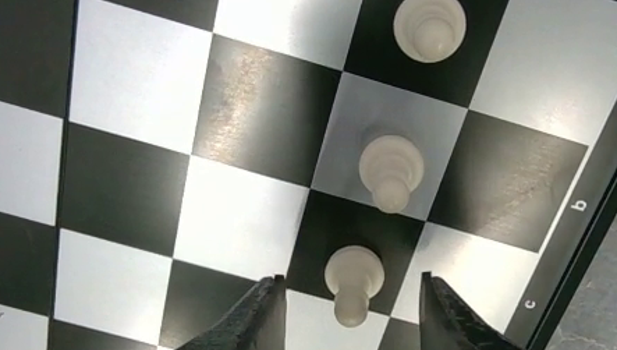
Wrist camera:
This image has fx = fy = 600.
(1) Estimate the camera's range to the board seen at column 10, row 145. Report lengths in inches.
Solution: 6.4 in
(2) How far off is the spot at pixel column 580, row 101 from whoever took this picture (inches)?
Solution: 5.5 in
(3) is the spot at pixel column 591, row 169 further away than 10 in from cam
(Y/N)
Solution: N
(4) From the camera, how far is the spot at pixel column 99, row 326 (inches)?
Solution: 7.2 in
